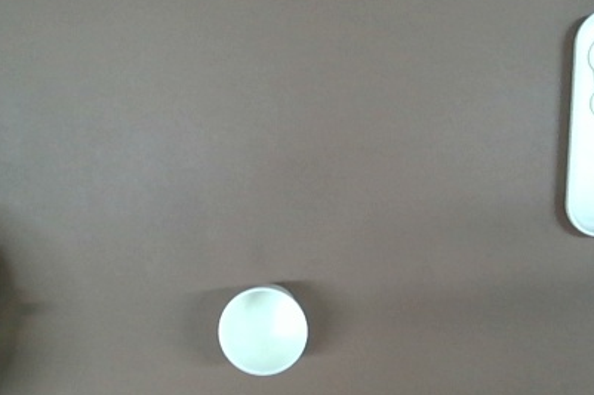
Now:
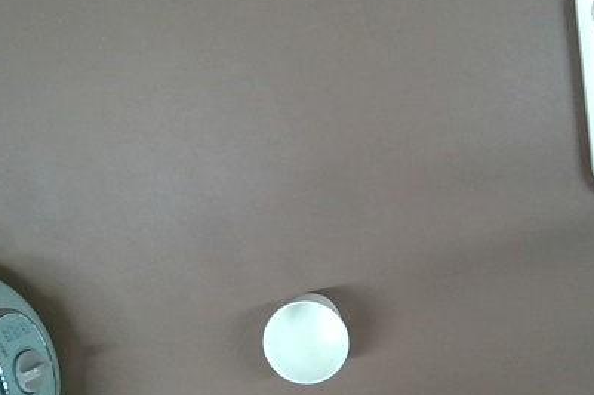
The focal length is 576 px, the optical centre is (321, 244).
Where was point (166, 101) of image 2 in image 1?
[156, 62]
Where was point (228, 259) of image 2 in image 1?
[193, 236]
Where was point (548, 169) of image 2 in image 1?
[524, 198]
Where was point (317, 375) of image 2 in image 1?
[269, 366]
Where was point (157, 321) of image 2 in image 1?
[106, 289]
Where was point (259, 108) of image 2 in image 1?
[251, 87]
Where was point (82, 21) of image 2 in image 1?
out of view
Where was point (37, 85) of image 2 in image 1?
[19, 19]
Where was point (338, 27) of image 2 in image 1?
[344, 21]
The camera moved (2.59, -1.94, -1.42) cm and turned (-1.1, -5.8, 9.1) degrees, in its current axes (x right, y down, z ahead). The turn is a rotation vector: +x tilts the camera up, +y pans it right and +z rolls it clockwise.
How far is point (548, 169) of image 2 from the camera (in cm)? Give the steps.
Same point in image 1: (524, 198)
Lens distortion: small
Without the rotation = (524, 198) rotated by (1.1, 5.8, -9.1) degrees = (581, 147)
Parallax in x = 581 - 548 = 33 px
Pixels from centre = 581 - 321 = 260 px
Depth = (focal length · move right - pixels from centre · move ahead) / parallax = (576 · 2.59 - 260 · (-1.42)) / 33 = (1491.84 - (-369.2)) / 33 = 1861.04 / 33 = 56.4 cm
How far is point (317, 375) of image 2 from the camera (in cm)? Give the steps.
Same point in image 1: (269, 366)
Lens distortion: small
Without the rotation = (269, 366) rotated by (1.1, 5.8, -9.1) degrees = (346, 356)
Parallax in x = 346 - 317 = 29 px
Pixels from centre = 346 - 321 = 25 px
Depth = (focal length · move right - pixels from centre · move ahead) / parallax = (576 · 2.59 - 25 · (-1.42)) / 29 = (1491.84 - (-35.5)) / 29 = 1527.34 / 29 = 52.7 cm
